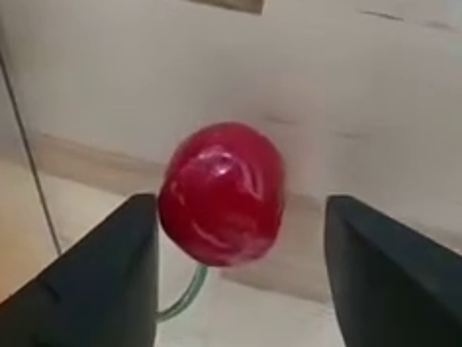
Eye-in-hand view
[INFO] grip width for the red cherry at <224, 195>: 2.2 centimetres.
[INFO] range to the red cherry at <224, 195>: 10.4 centimetres.
